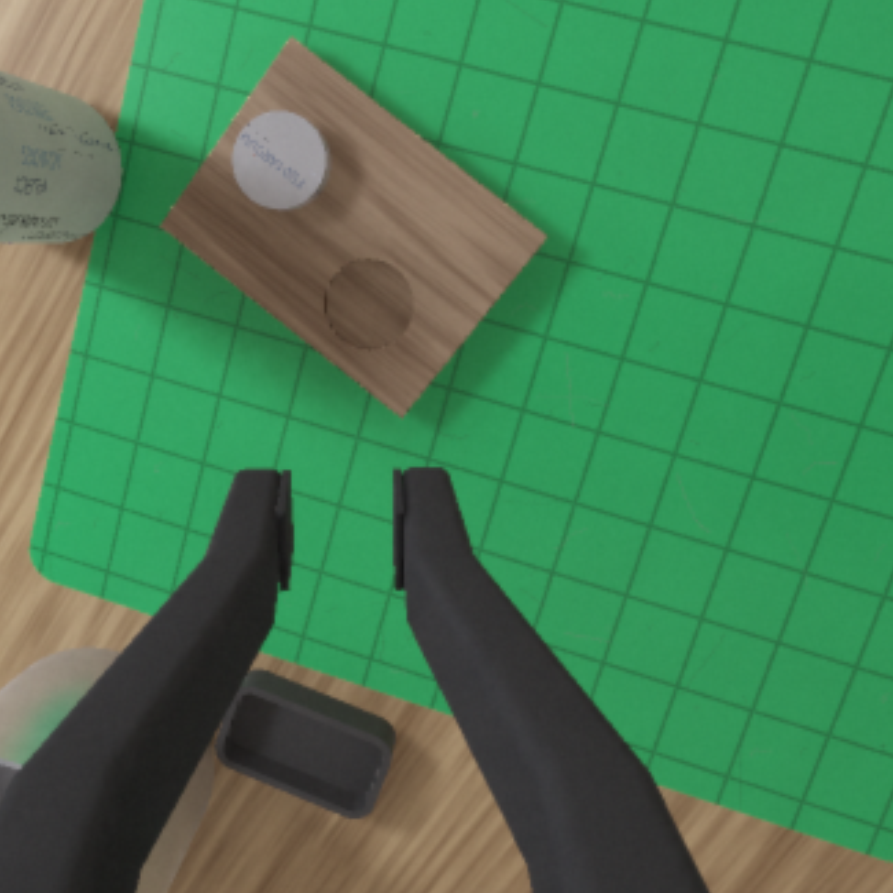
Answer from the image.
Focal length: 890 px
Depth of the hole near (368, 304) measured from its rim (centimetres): 0.5 cm
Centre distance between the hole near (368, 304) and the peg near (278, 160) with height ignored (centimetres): 6.8 cm
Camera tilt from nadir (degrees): 13 degrees
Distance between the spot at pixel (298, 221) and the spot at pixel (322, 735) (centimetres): 23.8 cm
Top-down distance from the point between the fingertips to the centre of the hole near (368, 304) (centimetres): 3.7 cm
